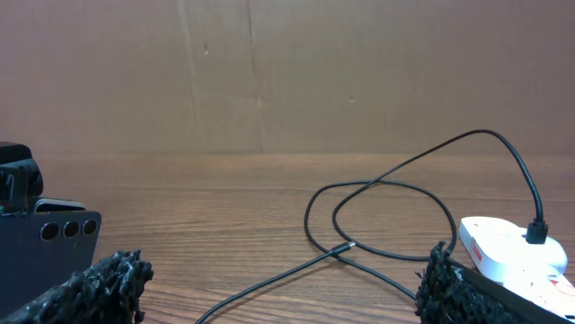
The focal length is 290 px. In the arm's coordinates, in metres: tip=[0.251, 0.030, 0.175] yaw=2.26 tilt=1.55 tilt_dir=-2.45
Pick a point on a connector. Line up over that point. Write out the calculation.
Connector: at (537, 229)
Going straight down, the gripper lands: below the picture
Gap right in the picture ≈ 0.222 m
Gap up in the picture ≈ 0.142 m
Picture right, in the arm's axes = (cos(yaw), sin(yaw)) = (cos(2.26), sin(2.26)) = (-0.636, 0.772)
Picture up, in the arm's axes = (-sin(yaw), cos(yaw)) = (-0.772, -0.636)
Move = gap right × picture right + gap up × picture up = 0.222 × (-0.636, 0.772) + 0.142 × (-0.772, -0.636) = (-0.251, 0.081) m
Target = tip + move = (0.251, 0.030) + (-0.251, 0.081) = (0.000, 0.111) m
Distance to move = √((-0.251)² + 0.081²) = 0.264 m
Lined up already (within 0.02 m)? 0.264 ≥ 0.02, so no
